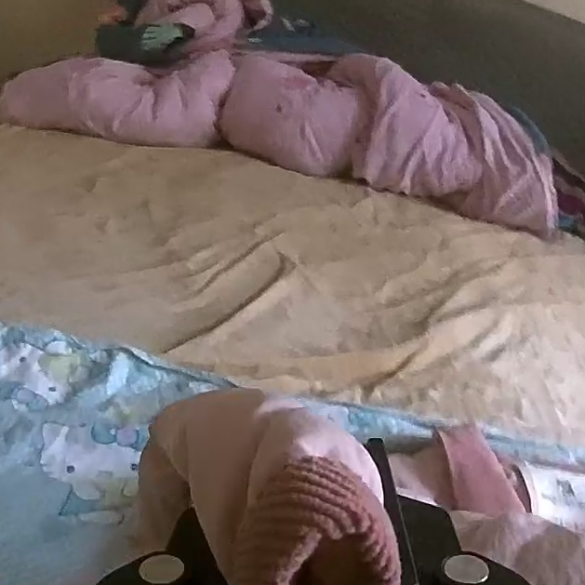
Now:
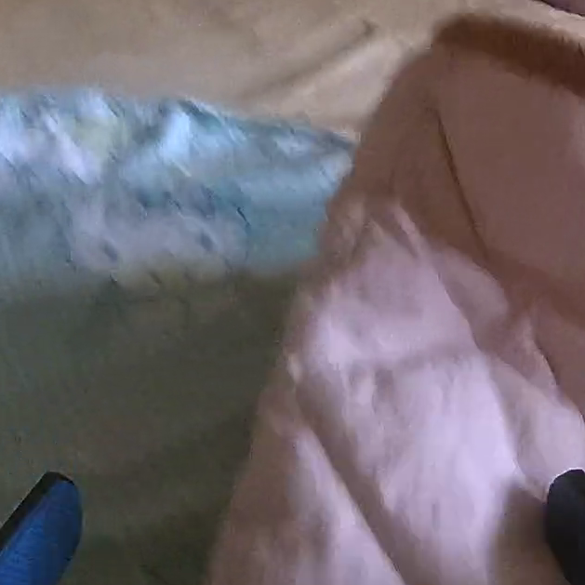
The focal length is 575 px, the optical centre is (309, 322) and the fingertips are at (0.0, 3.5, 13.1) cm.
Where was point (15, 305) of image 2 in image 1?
[5, 496]
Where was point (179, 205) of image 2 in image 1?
[118, 439]
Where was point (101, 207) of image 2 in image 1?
[64, 433]
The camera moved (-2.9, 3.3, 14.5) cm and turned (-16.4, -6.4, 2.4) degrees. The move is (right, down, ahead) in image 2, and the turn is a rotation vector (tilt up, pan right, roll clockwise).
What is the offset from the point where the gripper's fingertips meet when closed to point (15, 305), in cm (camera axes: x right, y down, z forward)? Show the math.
Same point in image 1: (5, 496)
Lens distortion: too large to triangulate
Estimated depth: about 24.6 cm
Right of the camera: about -13.9 cm
Down from the camera: about -0.8 cm
From the fingertips = (right, down, depth) - fingertips = (-13.9, -0.8, 24.6) - (0.0, 3.5, 13.1) = (-13.9, -4.3, 11.5) cm
Would the fingertips close on that exact spot? no
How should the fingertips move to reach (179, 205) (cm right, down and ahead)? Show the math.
Same point in image 1: (118, 439)
Lens distortion: too large to triangulate
Estimated depth: about 29.7 cm
Right of the camera: about -6.9 cm
Down from the camera: about -6.3 cm
From the fingertips = (right, down, depth) - fingertips = (-6.9, -6.3, 29.7) - (0.0, 3.5, 13.1) = (-6.9, -9.8, 16.6) cm
Would the fingertips close on that exact spot? no
